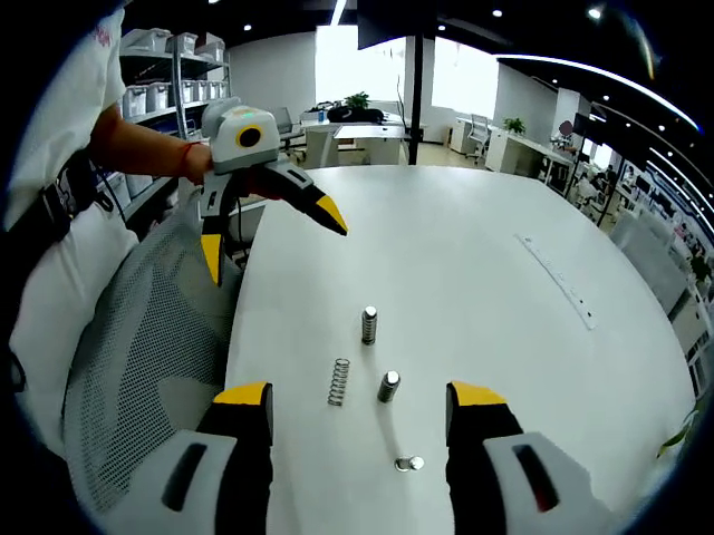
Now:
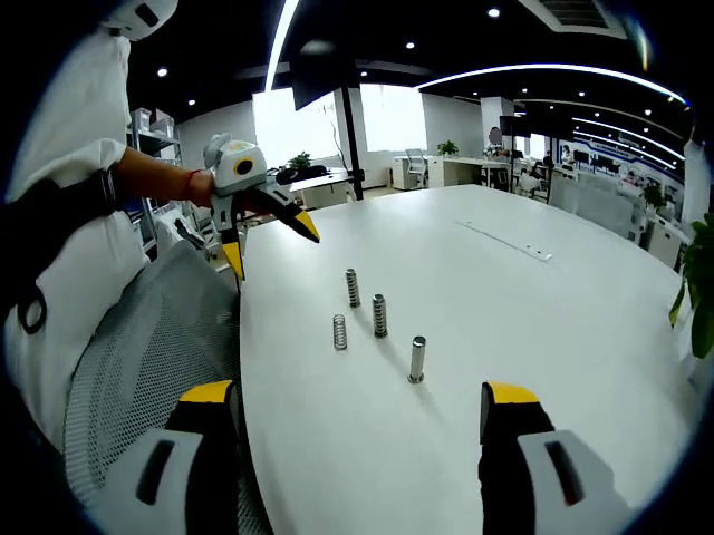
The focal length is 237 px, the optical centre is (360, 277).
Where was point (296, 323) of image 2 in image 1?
[293, 343]
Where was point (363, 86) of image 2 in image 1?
[438, 39]
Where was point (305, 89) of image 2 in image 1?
[373, 31]
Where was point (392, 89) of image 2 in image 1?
[469, 50]
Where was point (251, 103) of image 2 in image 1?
[314, 34]
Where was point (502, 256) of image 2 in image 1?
[552, 307]
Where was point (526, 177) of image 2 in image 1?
[585, 183]
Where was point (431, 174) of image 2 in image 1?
[491, 146]
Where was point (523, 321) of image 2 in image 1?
[540, 416]
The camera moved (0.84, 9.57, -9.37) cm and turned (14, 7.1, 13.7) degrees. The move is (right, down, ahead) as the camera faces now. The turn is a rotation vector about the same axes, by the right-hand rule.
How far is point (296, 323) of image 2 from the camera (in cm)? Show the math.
In image 1: (293, 343)
Lens distortion: small
Corrected for the turn = (293, 343) rotated by (-14, -7.1, -13.7) degrees = (278, 437)
Disparity in y = 437 - 323 = 114 px
Pixels from centre = 437 - 277 = 160 px
Depth = (focal length * move down - pixels from centre * move ahead) / disparity = (237 * 9.57 - 160 * (-9.37)) / 114 = (2268.09 - (-1499.2)) / 114 = 3767.29 / 114 = 33.0 cm
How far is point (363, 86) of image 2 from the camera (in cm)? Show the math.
In image 1: (438, 39)
Lens distortion: too large to triangulate
Depth ≈ 386.1 cm
